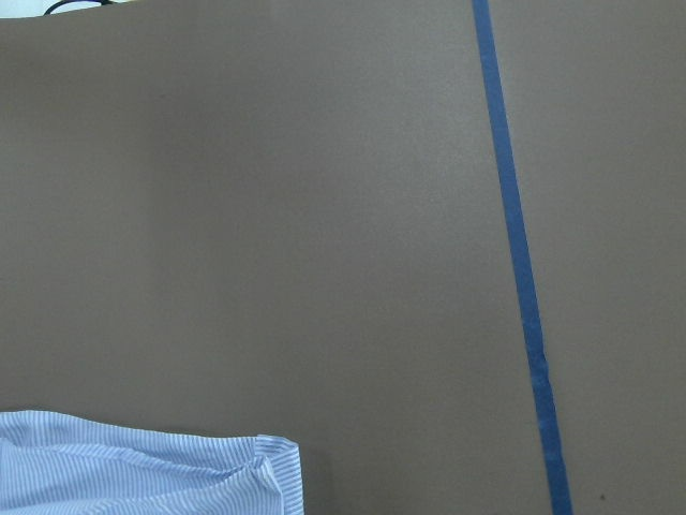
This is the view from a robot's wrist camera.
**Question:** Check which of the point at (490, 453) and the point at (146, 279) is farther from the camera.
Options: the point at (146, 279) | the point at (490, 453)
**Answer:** the point at (146, 279)

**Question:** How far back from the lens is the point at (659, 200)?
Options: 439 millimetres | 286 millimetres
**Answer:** 286 millimetres

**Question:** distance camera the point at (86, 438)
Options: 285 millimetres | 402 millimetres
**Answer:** 285 millimetres

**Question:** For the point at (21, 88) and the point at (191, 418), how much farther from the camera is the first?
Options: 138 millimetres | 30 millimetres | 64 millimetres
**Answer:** 64 millimetres

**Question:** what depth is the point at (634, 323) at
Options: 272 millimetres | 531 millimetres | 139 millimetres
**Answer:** 272 millimetres

